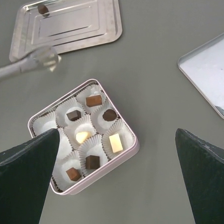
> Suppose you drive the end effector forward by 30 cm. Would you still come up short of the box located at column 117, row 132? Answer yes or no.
no
